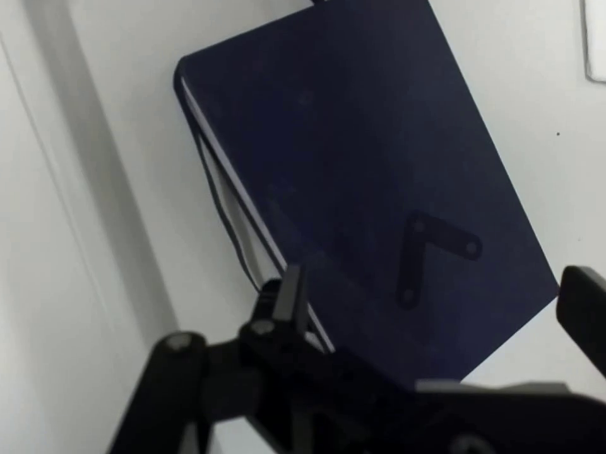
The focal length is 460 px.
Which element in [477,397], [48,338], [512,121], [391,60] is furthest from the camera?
[512,121]

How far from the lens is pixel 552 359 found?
0.298 m

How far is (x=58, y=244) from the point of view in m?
0.209

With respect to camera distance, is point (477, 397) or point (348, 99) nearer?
point (477, 397)

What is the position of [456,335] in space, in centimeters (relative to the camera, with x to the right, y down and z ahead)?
(8.2, 5.8, 24.2)

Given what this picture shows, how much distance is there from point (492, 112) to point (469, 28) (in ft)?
0.175

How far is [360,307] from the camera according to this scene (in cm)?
22.4

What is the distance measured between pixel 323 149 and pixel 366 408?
0.155 metres

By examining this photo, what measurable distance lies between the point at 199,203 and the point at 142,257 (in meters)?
0.036

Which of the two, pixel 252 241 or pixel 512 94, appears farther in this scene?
pixel 512 94

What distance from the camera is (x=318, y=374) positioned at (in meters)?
0.093

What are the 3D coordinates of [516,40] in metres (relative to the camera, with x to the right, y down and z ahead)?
(0.138, -0.122, 0.290)

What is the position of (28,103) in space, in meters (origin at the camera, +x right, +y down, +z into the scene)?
(-0.101, -0.046, 0.182)

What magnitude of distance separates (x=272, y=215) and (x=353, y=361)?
12.3cm

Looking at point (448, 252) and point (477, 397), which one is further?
point (448, 252)

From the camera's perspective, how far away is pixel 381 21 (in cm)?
23.3

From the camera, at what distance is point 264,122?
0.212 m

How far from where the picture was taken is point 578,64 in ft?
1.007

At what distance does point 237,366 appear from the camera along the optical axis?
0.112m

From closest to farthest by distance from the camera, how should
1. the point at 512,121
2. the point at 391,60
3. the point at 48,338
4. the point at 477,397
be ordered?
the point at 477,397
the point at 48,338
the point at 391,60
the point at 512,121

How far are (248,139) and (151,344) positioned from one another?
0.107 meters

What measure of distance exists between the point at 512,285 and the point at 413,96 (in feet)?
0.394

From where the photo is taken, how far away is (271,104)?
0.213 metres
